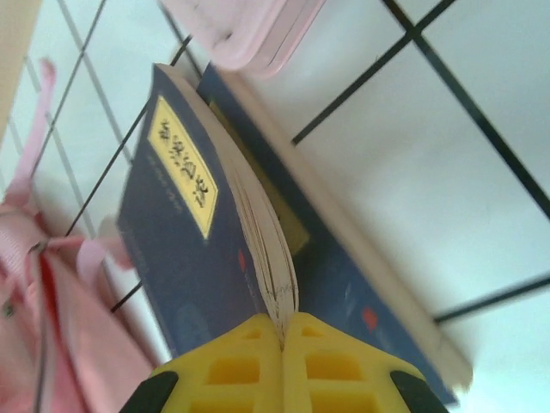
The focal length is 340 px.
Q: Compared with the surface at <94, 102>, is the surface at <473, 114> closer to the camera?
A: Yes
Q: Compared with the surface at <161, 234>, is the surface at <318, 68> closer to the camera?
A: Yes
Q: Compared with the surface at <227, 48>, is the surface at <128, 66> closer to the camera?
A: No
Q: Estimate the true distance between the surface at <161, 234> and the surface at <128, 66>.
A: About 13.7 cm
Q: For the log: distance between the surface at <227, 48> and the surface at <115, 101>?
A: About 15.6 cm
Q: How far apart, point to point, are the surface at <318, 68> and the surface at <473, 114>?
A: About 6.9 cm
